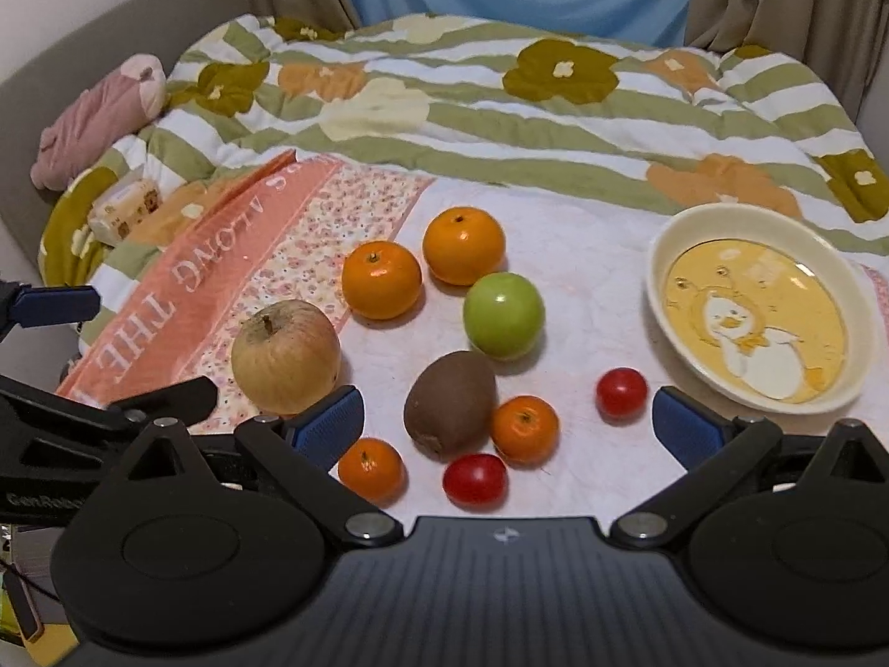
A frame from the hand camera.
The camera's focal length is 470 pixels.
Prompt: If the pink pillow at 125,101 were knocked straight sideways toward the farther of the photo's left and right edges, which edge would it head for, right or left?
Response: right

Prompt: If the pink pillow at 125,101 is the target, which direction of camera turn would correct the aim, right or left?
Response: left

